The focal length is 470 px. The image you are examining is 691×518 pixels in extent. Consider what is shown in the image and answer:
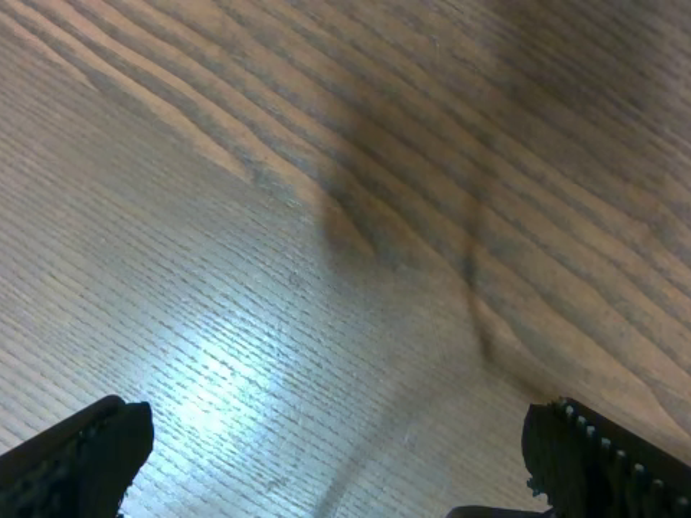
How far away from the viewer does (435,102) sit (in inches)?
7.52

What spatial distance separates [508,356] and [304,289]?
3.60 inches

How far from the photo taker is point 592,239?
0.194 m

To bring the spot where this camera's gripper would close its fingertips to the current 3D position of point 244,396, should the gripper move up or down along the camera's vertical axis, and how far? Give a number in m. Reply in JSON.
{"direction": "down", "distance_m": 0.026}

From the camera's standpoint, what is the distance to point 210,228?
0.198m

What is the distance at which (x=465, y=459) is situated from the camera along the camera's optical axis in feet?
0.669

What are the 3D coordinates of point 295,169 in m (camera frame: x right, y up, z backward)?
(-0.021, 0.037, -0.195)

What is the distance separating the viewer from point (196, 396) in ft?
0.670

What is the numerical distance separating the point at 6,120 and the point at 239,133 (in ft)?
0.330

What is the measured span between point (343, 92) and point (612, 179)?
11.6cm

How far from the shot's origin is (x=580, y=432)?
0.258 ft

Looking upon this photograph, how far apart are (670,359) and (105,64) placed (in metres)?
0.268

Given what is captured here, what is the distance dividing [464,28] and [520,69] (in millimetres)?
28

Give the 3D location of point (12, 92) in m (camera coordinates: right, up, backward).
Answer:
(-0.141, 0.070, -0.195)

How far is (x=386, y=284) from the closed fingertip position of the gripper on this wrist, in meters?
0.107

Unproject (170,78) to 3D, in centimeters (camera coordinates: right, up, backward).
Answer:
(-7.3, 7.5, -19.3)

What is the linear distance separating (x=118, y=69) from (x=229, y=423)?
158 mm

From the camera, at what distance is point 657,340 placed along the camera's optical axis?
0.197 meters

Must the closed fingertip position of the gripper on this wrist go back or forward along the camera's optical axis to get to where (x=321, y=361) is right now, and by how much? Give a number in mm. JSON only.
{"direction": "forward", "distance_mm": 106}

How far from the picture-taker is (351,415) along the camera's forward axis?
0.667ft

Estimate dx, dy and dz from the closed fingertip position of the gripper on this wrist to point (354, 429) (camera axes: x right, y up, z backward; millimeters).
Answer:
(6, -41, -109)

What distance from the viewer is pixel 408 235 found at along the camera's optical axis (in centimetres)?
19.6
